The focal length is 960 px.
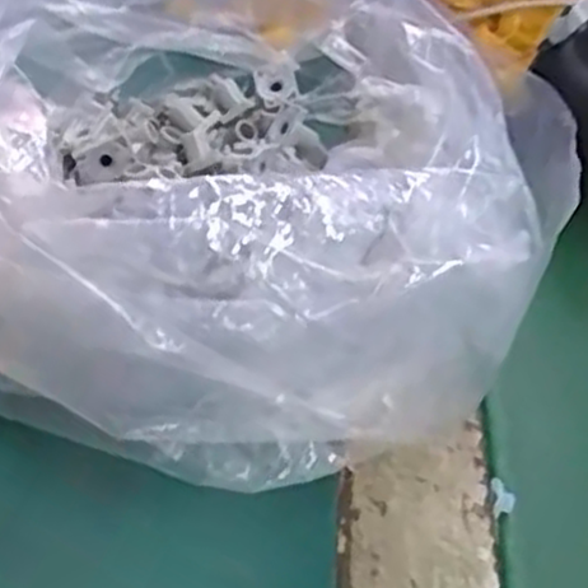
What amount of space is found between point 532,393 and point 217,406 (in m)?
0.185

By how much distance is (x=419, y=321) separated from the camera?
0.257 metres

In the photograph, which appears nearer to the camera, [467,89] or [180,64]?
[467,89]

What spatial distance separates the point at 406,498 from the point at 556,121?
133 millimetres

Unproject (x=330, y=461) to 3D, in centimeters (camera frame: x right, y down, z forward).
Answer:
(1.0, 4.7, 27.0)

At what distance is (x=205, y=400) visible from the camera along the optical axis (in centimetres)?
25.8

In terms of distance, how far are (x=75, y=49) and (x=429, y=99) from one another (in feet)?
0.452

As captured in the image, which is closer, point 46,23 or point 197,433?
point 197,433

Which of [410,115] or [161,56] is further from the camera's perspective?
[161,56]

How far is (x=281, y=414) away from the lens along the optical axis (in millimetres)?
256

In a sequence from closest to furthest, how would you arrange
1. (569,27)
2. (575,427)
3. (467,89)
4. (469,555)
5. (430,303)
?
(430,303) → (469,555) → (467,89) → (575,427) → (569,27)

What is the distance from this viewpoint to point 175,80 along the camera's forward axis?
406 millimetres

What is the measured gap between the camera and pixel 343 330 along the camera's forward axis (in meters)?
0.250

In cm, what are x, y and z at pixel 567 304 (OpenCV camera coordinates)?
(11.1, 0.4, 41.2)

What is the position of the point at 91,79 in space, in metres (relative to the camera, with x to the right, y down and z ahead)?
(-0.081, -0.086, 0.376)

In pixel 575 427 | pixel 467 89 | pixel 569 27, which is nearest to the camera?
pixel 467 89

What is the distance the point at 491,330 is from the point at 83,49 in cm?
19.8

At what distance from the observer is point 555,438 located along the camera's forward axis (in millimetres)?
391

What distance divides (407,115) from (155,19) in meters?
0.114

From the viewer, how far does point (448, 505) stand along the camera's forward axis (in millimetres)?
299

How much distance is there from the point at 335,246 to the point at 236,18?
7.44 inches

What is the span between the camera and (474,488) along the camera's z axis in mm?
307

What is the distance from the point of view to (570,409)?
0.394m
